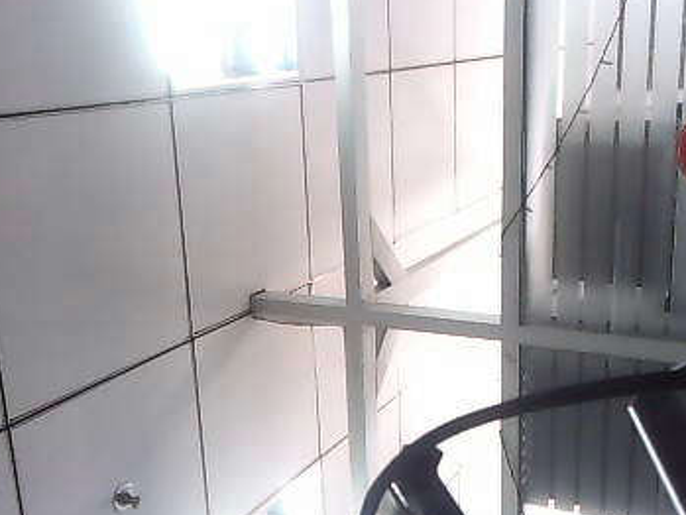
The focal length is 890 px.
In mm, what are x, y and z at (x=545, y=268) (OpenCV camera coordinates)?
(430, 24, 1923)

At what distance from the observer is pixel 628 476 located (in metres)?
1.912

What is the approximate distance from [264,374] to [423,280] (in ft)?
1.592

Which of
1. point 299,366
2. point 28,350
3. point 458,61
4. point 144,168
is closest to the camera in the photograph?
point 28,350

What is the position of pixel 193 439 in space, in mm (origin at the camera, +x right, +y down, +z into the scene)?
(-352, 429, 2071)

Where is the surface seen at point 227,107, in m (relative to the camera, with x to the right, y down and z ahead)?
(-0.273, -0.353, 2.109)

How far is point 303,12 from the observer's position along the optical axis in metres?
2.352

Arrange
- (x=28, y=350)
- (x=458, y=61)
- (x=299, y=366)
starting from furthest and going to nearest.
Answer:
(x=458, y=61)
(x=299, y=366)
(x=28, y=350)

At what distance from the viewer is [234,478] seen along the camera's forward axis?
7.289 feet

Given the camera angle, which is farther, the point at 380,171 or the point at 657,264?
the point at 380,171

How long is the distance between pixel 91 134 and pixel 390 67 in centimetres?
123.2

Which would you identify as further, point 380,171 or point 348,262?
point 380,171

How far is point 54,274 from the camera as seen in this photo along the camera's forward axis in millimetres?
1682

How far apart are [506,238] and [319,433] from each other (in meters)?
0.938

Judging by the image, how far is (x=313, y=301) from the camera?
2.175 m

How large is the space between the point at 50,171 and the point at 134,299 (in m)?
0.343

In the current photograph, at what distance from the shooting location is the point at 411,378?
2.901 metres

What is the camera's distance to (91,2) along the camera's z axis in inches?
68.25

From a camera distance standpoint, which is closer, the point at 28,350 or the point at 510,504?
the point at 28,350

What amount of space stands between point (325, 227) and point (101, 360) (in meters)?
0.880

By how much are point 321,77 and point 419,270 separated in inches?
23.18

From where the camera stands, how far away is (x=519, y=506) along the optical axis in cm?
206.0

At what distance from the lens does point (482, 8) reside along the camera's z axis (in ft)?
10.808
